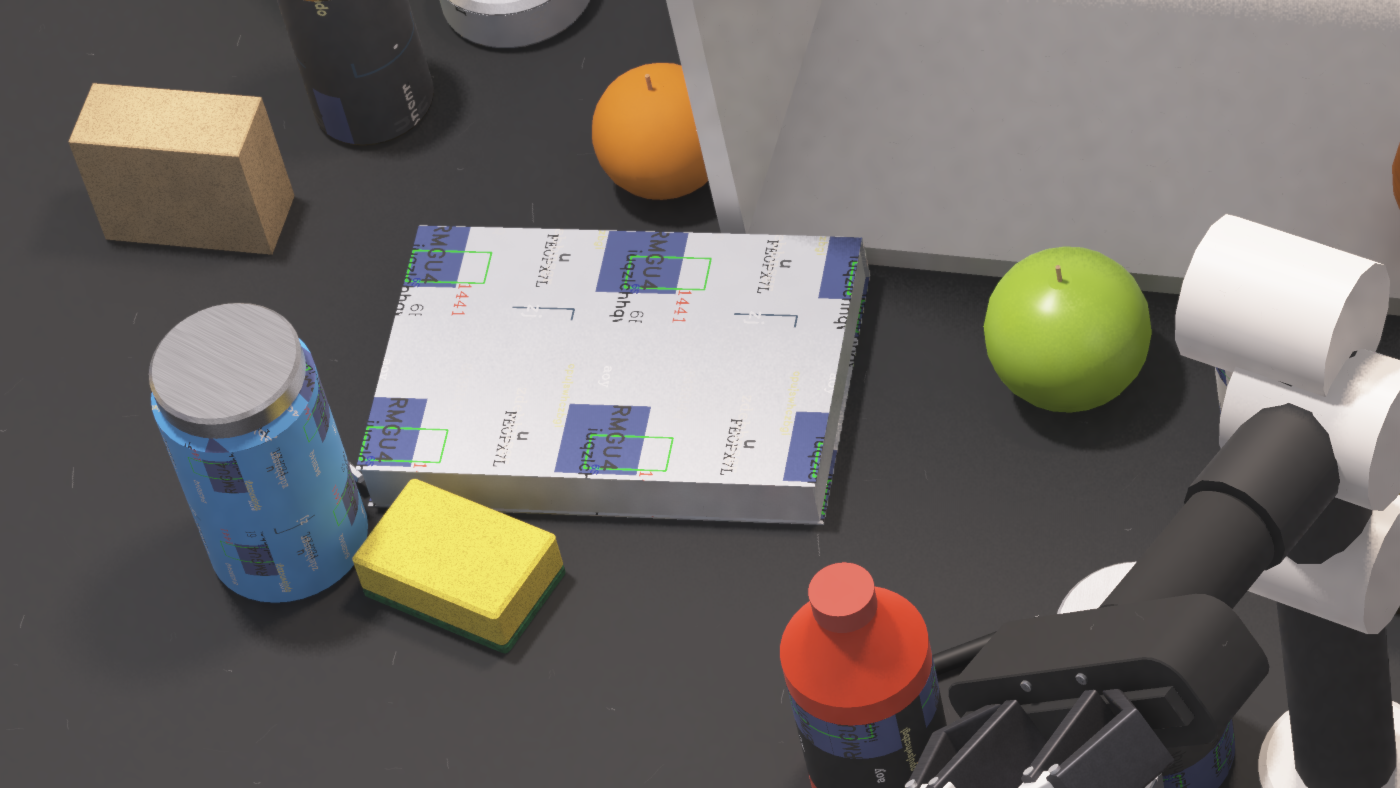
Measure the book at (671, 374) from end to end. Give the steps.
Physical size: about 23.7 cm
Opposite edges: (383, 363), (849, 381)
Size in pixels = sqrt((849 - 383)^2 + (381 - 363)^2) = 466 px
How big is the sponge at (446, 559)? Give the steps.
Physical size: about 9.3 cm
Opposite edges: (373, 529), (545, 600)
Size in pixels = sqrt((545 - 373)^2 + (600 - 529)^2) = 186 px
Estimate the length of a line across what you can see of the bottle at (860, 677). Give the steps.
Physical size: about 6.8 cm
Opposite edges: (788, 693), (933, 662)
Size in pixels = sqrt((933 - 788)^2 + (693 - 662)^2) = 148 px
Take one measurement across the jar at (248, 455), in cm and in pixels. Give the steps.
Physical size: about 8.0 cm
Opposite edges: (179, 479), (335, 425)
Size in pixels = sqrt((335 - 179)^2 + (479 - 425)^2) = 165 px
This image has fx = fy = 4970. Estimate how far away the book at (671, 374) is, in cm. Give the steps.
Depth = focal length * physical size / size in pixels = 4970 * 23.7 / 466 = 252.8 cm
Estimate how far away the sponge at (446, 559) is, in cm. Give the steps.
Depth = focal length * physical size / size in pixels = 4970 * 9.3 / 186 = 248.5 cm
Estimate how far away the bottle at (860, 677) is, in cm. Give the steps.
Depth = focal length * physical size / size in pixels = 4970 * 6.8 / 148 = 228.4 cm
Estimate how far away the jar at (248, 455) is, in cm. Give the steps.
Depth = focal length * physical size / size in pixels = 4970 * 8.0 / 165 = 241.0 cm
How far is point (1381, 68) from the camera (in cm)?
256.3
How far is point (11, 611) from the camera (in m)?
2.498
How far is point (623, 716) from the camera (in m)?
2.398
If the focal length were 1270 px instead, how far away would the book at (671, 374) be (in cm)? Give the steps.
Depth = focal length * physical size / size in pixels = 1270 * 23.7 / 466 = 64.6 cm
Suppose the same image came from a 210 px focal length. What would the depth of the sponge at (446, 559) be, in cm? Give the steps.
Depth = focal length * physical size / size in pixels = 210 * 9.3 / 186 = 10.5 cm
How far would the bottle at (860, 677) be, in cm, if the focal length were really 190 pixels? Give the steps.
Depth = focal length * physical size / size in pixels = 190 * 6.8 / 148 = 8.7 cm
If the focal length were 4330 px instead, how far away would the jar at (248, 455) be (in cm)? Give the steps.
Depth = focal length * physical size / size in pixels = 4330 * 8.0 / 165 = 209.9 cm
